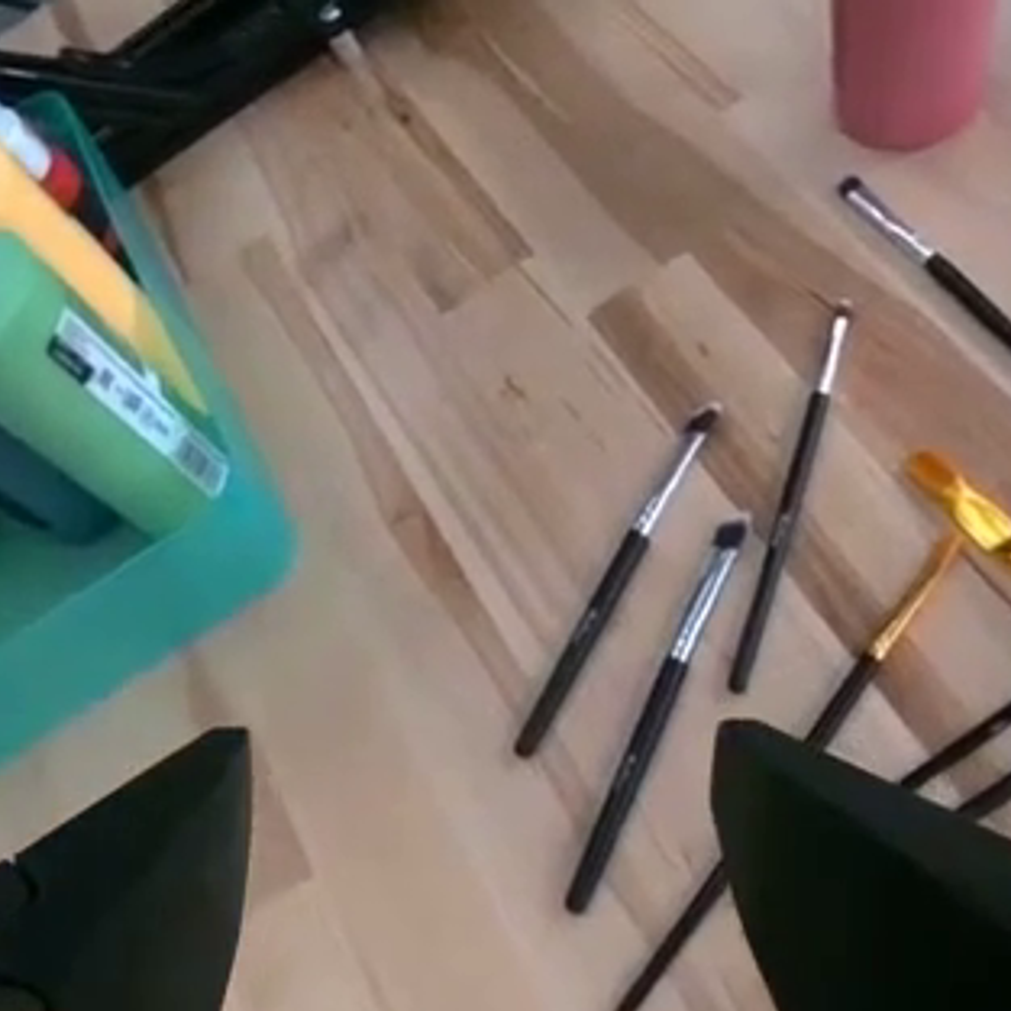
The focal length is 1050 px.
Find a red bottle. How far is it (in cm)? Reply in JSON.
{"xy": [902, 124], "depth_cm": 36.1}
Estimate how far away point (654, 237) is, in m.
0.397
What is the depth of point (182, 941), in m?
0.081
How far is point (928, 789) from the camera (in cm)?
29.2
